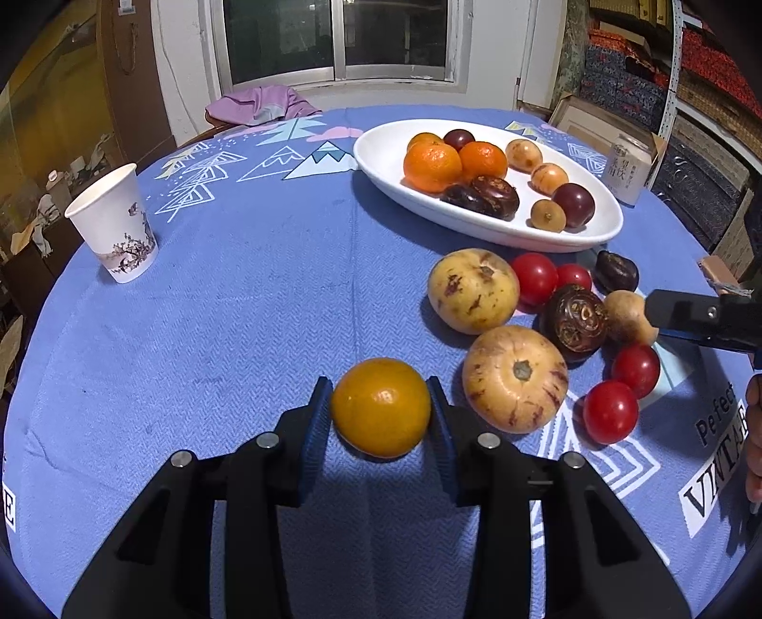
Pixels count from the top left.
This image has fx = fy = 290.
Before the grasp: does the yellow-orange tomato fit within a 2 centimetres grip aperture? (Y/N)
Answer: N.
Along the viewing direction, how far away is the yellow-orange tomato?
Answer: 9 centimetres.
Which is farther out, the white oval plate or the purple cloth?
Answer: The purple cloth.
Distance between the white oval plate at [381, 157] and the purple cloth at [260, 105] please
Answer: 86 centimetres.
